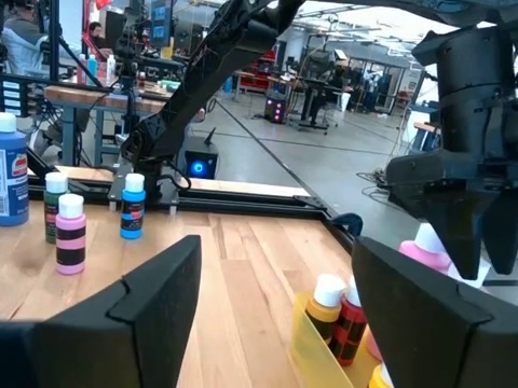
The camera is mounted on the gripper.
What is the true length of the pink bottle at <70, 220>, not its size in pixels? Reply in plain English. Estimated 10.3 centimeters.
The white cap at <329, 289> — how wide is it in reality? Reply in plain English. The white cap at <329, 289>: about 2.6 centimeters.
